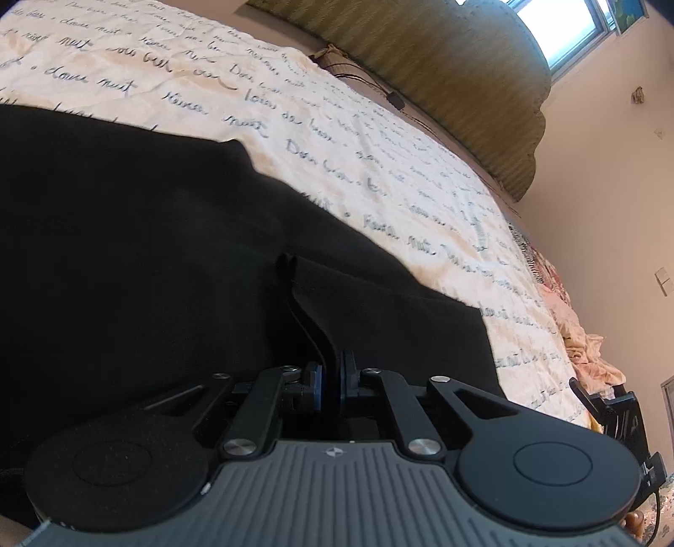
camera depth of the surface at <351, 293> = 19 centimetres.
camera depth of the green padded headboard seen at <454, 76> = 117 centimetres.
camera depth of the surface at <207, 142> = 18 centimetres.
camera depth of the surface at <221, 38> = 33 centimetres.
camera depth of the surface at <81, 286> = 10 centimetres.
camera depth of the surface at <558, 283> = 117 centimetres.
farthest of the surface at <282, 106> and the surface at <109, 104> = The surface at <282, 106>.
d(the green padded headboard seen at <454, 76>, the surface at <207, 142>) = 147 centimetres.
